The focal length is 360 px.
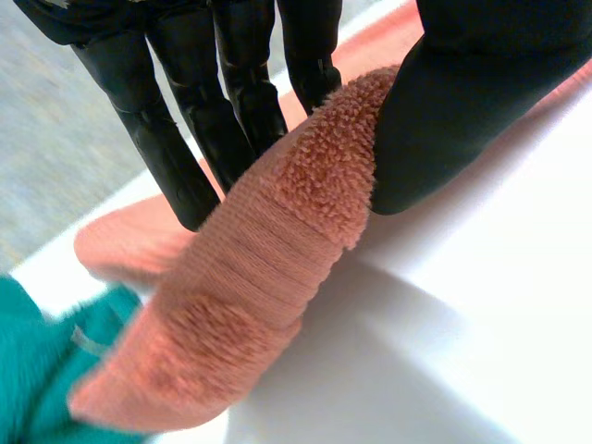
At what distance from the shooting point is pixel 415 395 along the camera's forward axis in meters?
0.210

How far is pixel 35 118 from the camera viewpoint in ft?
1.653

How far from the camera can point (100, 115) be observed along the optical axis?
0.541 meters

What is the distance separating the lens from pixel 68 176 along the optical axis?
0.541 metres

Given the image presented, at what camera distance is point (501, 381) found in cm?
19.6

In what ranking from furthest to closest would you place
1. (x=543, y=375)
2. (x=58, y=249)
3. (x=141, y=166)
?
(x=141, y=166) → (x=58, y=249) → (x=543, y=375)

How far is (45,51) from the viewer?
490mm

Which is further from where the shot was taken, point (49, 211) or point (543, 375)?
point (49, 211)

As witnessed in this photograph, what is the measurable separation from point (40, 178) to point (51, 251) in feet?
0.363

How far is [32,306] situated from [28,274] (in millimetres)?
262

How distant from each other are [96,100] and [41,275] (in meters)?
0.264

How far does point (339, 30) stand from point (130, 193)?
0.490m

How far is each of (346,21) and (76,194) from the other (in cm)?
57.8

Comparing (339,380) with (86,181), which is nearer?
(339,380)

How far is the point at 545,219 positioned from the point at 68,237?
56.8 centimetres

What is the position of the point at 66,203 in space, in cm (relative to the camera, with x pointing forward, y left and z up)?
(54.9, 35.2, 3.2)

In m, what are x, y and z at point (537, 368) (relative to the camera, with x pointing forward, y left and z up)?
(0.198, -0.133, -0.079)

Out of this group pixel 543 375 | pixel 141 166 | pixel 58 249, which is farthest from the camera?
pixel 141 166

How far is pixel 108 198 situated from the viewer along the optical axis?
1.884 ft

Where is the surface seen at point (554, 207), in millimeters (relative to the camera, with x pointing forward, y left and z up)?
(251, -180, 12)

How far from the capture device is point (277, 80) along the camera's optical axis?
2.088 ft

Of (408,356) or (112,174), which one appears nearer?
(408,356)

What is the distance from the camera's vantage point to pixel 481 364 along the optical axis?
0.205 meters
